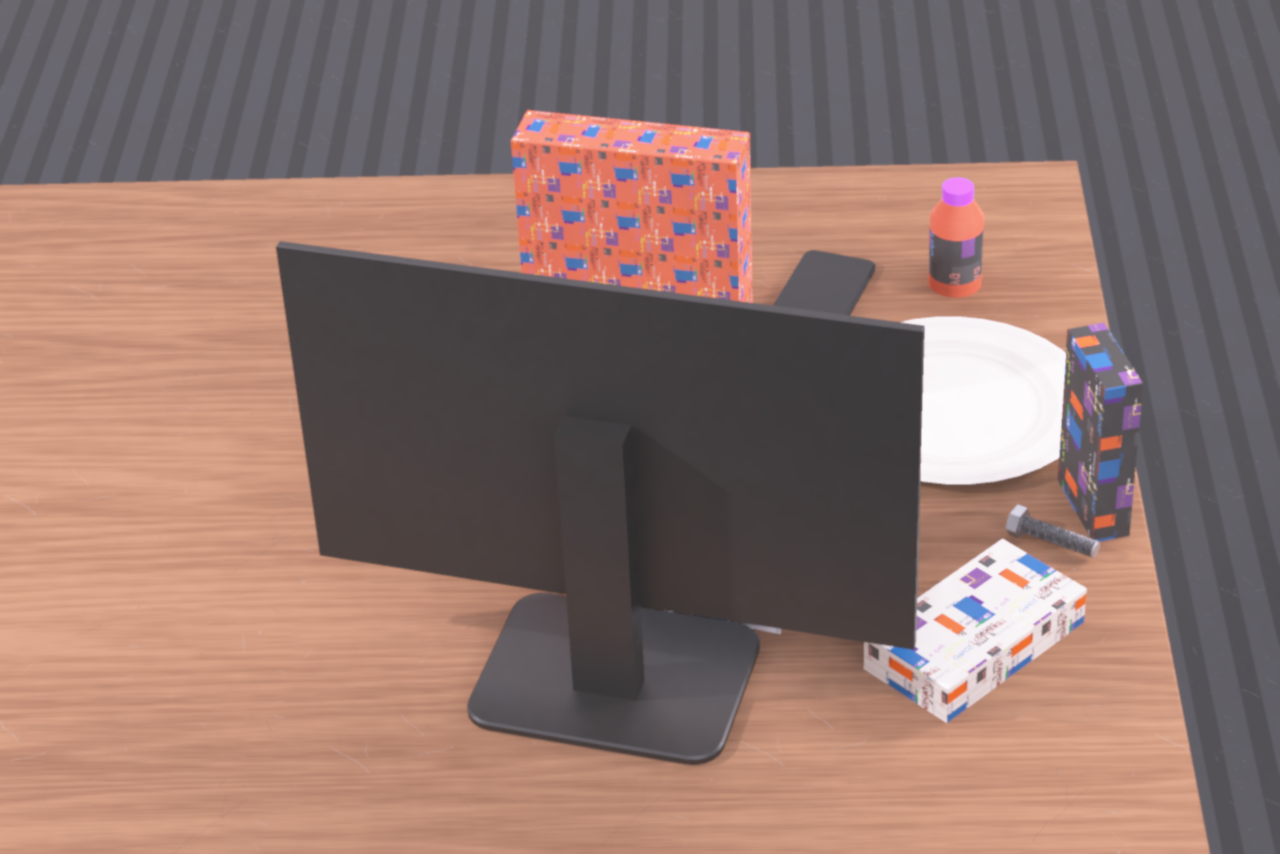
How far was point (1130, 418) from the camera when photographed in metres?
2.402

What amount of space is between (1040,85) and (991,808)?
7.805 feet

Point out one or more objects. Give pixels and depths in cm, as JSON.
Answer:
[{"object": "box", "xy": [1099, 431], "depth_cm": 240.9}, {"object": "bottle", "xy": [956, 241], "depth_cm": 274.3}]

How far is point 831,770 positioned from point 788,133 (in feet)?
7.218

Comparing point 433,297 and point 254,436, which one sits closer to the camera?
point 433,297

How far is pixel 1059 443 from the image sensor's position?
2572mm

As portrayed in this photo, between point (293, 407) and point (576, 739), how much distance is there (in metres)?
0.550

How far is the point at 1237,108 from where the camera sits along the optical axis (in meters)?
4.350

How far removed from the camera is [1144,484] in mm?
3633

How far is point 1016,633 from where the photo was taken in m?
2.332

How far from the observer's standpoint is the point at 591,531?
2.227 m

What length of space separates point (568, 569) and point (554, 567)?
4.2 cm

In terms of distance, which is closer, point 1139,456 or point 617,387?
point 617,387

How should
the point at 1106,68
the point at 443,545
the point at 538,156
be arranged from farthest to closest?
1. the point at 1106,68
2. the point at 538,156
3. the point at 443,545

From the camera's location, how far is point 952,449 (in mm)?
2587

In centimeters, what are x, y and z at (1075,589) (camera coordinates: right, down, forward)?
(36.8, 13.7, 237.3)

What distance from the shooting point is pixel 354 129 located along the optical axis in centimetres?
440.3

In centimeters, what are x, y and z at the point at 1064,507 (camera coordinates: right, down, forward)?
(38.1, 7.2, 252.1)
